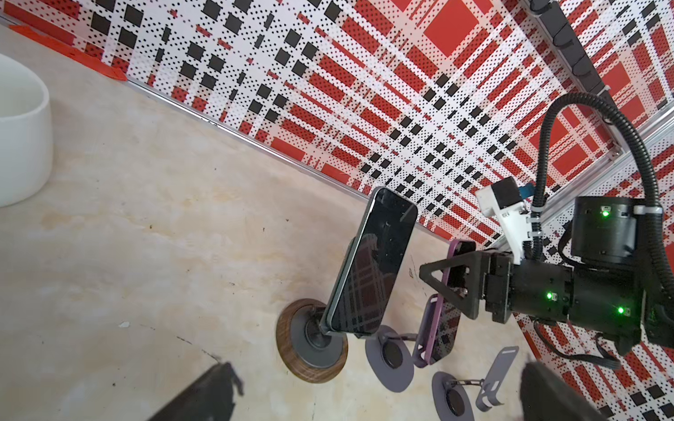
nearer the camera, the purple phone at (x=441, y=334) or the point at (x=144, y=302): The point at (x=144, y=302).
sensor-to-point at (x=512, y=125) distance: 63.1 cm.
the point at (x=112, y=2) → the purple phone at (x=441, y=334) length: 59.6 cm.
